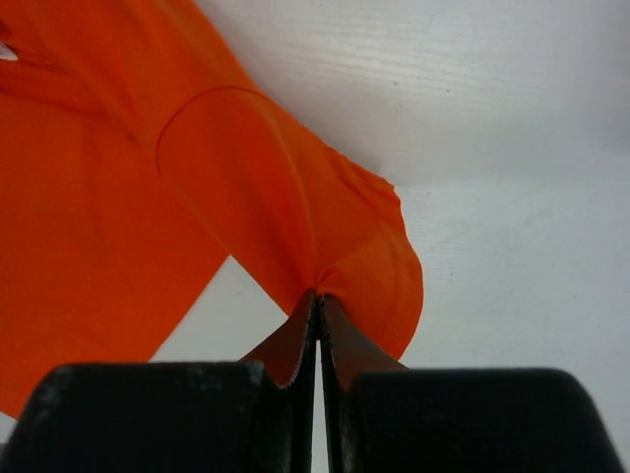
Depth of point (576, 199) from the viewer? Round it. Somewhere near 27 cm.
Depth reading at point (8, 376)? Round it. 35 cm or so.
Camera-to-point (563, 253) range? Round it. It's 29 cm away.
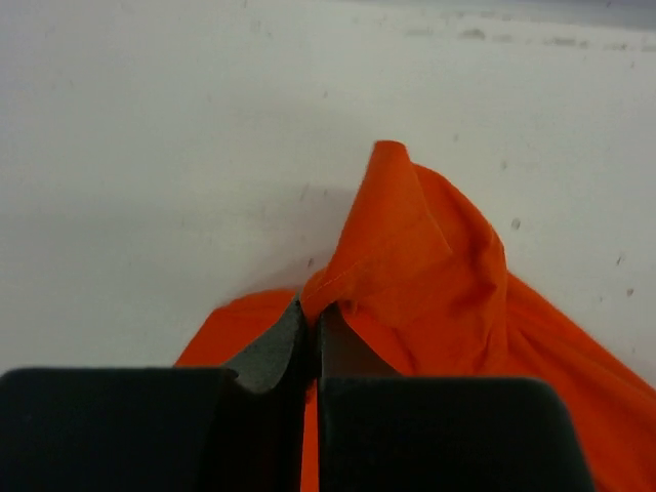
Depth of point (452, 160) from the viewer? Round it. Somewhere near 31 cm.
Depth reading at point (342, 271)? Round it. 13 cm or so.
Camera-to-point (150, 16) range? Round it. It's 30 cm away.
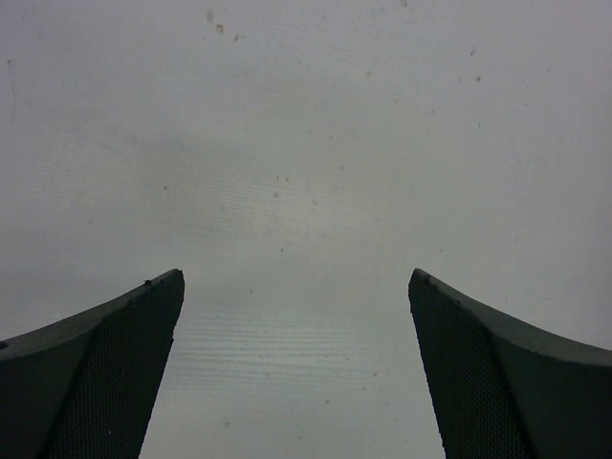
Depth of point (402, 320) from the viewer? Round it. Somewhere near 35 cm.
Depth reading at point (588, 282)? Round it. 44 cm or so.
Camera-to-point (414, 194) range? Round it. It's 35 cm away.
